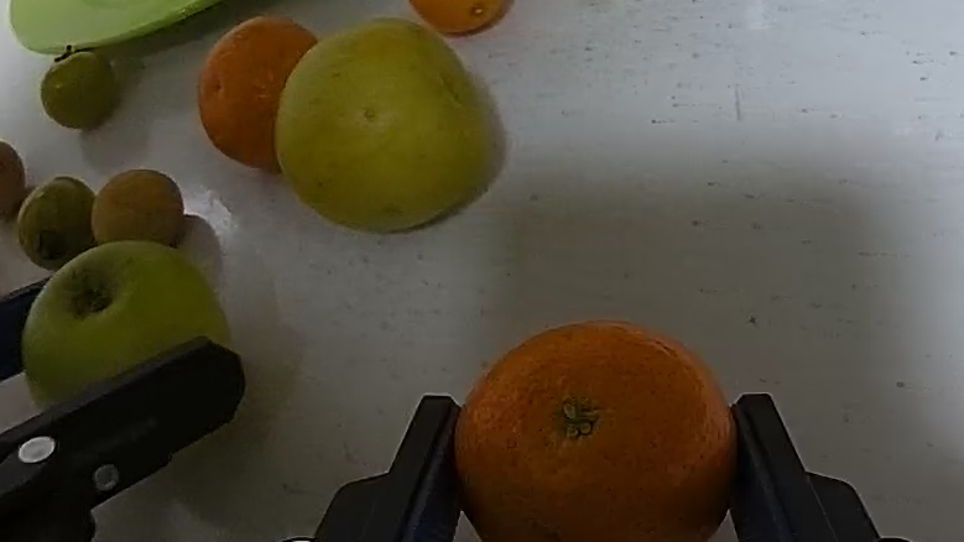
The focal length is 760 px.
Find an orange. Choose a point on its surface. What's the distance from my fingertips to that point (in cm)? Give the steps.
Where the fingertips would meet: at (600, 417), depth ≈ 12.9 cm
Orange: at (594, 454), depth ≈ 9.5 cm
Ahead = object depth - fingertip depth = 9.5 - 12.9 = -3.4 cm
Right of the fingertips ≈ -0.1 cm
Down from the fingertips ≈ -0.4 cm
Total distance = √(ahead² + right² + down²) = √((-3.4)² + (-0.1)² + (-0.4)²) = 3.4 cm
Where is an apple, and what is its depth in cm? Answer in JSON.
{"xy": [115, 306], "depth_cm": 13.3}
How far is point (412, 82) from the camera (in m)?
0.16
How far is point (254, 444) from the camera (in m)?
0.16
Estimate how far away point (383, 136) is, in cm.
15.5
